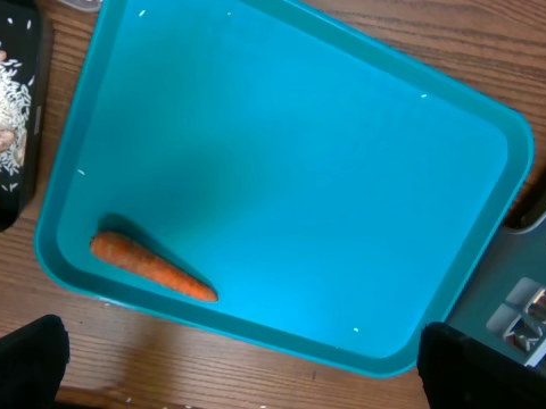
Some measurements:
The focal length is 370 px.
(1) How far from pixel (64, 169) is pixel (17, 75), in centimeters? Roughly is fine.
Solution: approximately 8 cm
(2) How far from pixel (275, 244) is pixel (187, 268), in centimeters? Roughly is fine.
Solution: approximately 9 cm
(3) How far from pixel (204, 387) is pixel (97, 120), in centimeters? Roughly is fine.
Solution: approximately 29 cm
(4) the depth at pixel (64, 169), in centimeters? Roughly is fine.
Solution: approximately 30 cm
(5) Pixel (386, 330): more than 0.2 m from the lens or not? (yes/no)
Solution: yes
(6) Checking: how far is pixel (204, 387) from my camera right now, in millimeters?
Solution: approximately 391 mm
